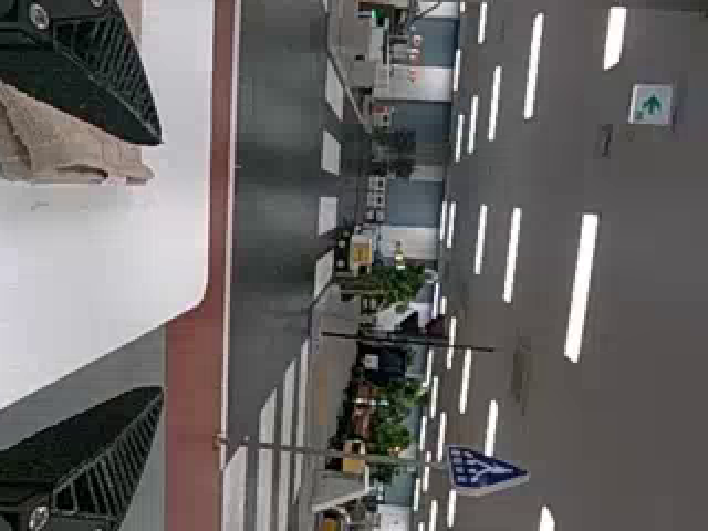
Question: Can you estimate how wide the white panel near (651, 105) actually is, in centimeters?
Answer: 22.5 centimeters.

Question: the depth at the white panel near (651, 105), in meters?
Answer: 2.831 meters.

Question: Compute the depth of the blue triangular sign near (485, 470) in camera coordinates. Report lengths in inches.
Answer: 117.1 inches.

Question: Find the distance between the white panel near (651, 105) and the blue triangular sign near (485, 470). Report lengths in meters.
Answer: 2.426 meters.

